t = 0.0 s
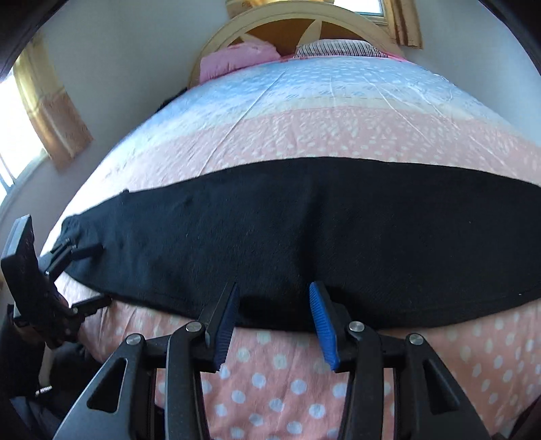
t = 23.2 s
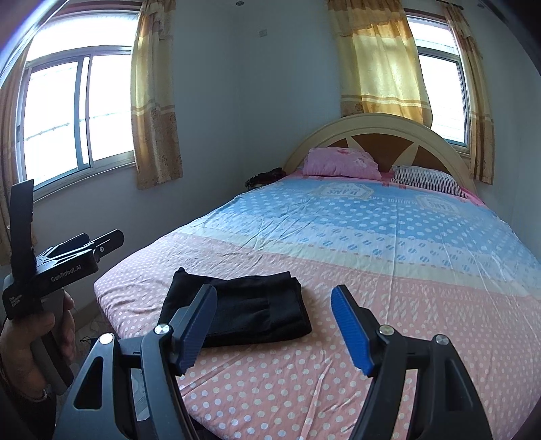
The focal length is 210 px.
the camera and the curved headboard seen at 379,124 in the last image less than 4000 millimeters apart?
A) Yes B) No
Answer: A
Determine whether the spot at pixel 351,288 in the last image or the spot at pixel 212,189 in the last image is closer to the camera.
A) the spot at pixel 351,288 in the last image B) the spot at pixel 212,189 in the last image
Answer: A
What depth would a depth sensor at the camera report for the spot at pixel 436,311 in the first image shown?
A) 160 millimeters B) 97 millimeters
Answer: B
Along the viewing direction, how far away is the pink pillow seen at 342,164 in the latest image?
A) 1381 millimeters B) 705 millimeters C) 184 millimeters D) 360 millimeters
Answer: A
